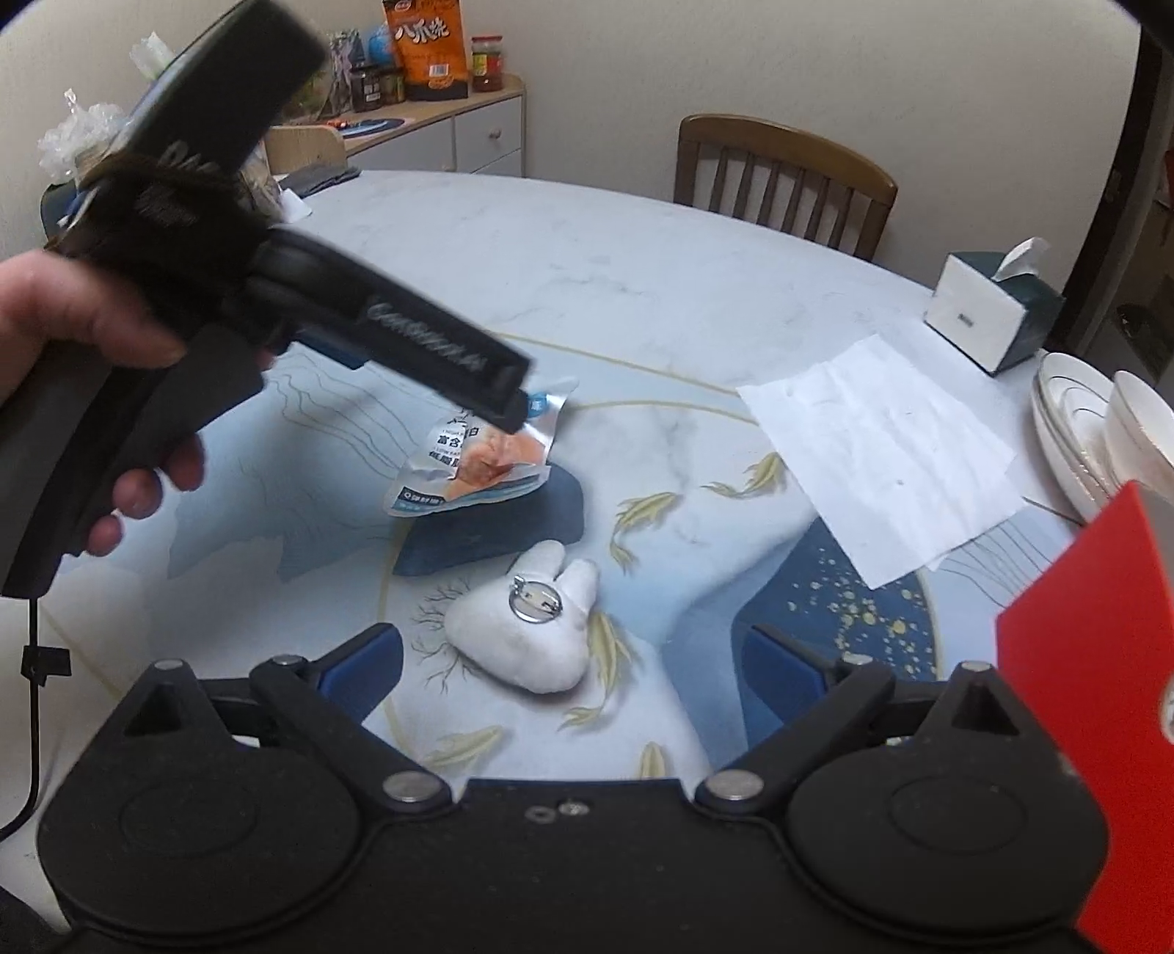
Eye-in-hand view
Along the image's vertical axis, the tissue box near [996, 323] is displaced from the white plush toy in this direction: up.
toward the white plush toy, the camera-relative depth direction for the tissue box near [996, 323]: closer
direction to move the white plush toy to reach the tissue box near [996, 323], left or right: right
